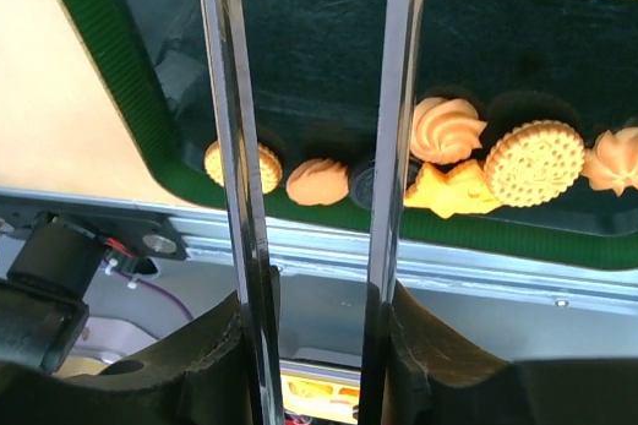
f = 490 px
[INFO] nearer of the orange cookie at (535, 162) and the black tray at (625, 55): the black tray
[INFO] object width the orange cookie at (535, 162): 4.7 cm
